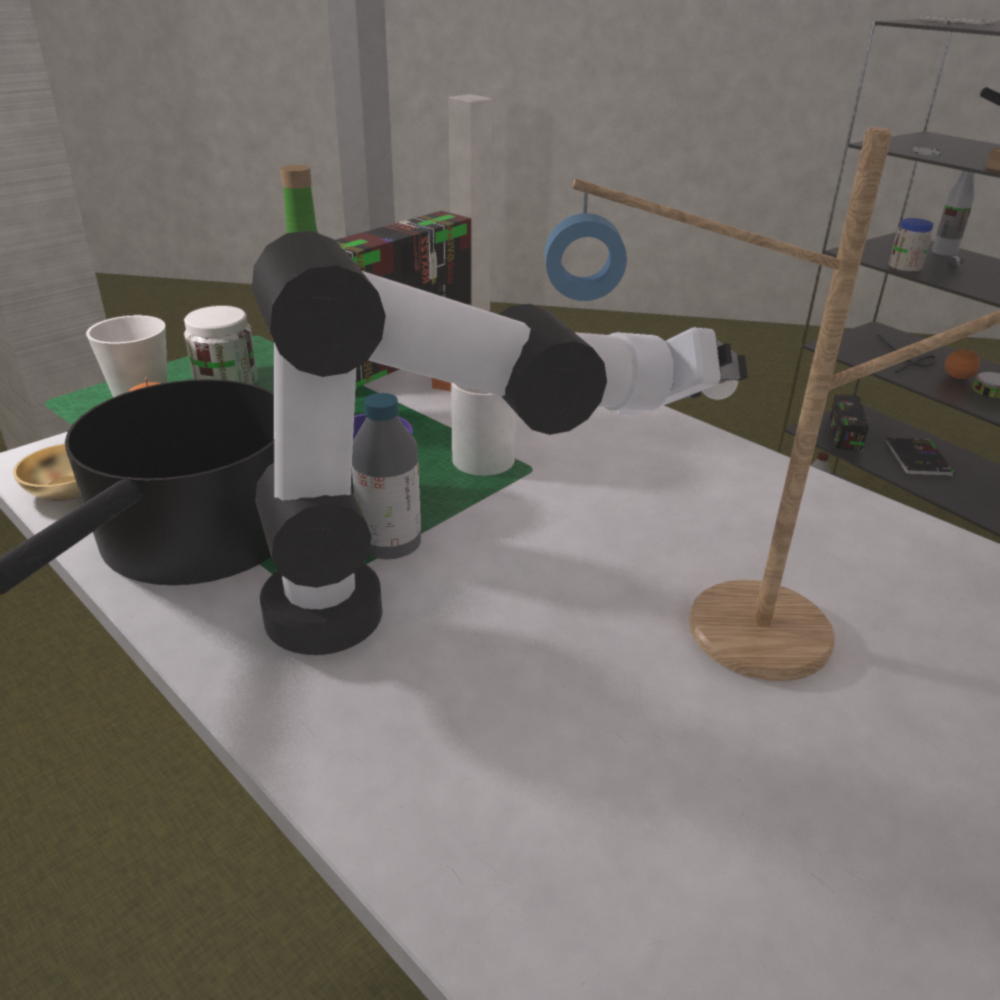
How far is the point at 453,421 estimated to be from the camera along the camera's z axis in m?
0.951

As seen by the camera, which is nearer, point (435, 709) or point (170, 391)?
point (435, 709)

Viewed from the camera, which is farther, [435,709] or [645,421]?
[645,421]

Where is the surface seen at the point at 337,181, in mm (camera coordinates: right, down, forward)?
(-716, -1404, 3801)

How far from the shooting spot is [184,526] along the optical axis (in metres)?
0.756

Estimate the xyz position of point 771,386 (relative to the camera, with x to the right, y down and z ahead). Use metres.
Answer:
(1.029, -0.430, 3.267)

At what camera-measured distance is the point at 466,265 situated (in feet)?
4.013

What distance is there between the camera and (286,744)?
637 millimetres

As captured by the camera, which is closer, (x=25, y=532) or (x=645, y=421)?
(x=25, y=532)

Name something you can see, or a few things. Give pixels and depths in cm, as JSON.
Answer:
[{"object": "jar", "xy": [220, 344], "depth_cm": 107.5}, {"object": "pot", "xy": [171, 511], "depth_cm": 74.5}]

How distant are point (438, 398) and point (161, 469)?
1.184ft

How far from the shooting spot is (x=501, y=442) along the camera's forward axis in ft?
3.103

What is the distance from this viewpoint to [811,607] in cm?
75.8

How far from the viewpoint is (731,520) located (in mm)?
896

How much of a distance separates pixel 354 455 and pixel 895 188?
11.157 feet

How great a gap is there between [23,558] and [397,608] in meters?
0.300

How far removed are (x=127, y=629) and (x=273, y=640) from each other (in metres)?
0.131

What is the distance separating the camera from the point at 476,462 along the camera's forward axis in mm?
954
